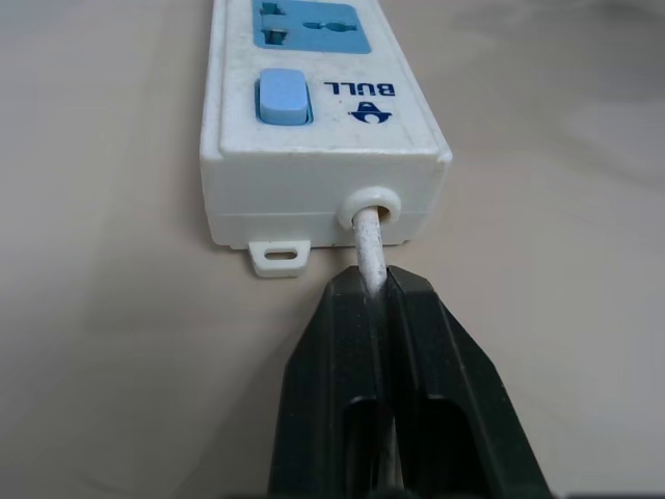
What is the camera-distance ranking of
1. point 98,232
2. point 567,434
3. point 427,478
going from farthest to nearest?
1. point 98,232
2. point 567,434
3. point 427,478

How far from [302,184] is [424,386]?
0.055 metres

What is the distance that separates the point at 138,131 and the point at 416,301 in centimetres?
11.6

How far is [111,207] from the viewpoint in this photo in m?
0.117

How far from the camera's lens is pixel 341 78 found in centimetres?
11.3

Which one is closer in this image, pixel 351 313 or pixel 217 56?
pixel 351 313

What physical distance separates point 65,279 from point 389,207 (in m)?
0.084

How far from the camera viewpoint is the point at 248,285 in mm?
110

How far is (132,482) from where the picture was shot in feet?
0.254

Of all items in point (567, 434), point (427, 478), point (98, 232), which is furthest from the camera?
point (98, 232)

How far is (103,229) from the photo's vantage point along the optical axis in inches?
4.44

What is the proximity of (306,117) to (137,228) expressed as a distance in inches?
2.26

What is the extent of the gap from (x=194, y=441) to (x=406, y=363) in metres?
0.048

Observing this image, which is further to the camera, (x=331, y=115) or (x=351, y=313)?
(x=331, y=115)

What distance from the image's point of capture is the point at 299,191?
0.098 metres

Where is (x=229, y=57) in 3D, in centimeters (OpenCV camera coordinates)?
(-2.9, -5.4, 11.4)

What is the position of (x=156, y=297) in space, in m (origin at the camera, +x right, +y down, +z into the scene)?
(-0.045, 0.012, 0.103)

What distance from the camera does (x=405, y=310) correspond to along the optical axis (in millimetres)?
72

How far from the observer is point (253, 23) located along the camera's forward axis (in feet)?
0.423

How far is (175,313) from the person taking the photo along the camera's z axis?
10.1 centimetres

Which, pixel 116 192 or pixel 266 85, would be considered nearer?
pixel 266 85

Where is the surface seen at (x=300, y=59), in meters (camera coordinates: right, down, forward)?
(-0.009, -0.055, 0.117)

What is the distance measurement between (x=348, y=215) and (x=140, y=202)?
0.064 metres
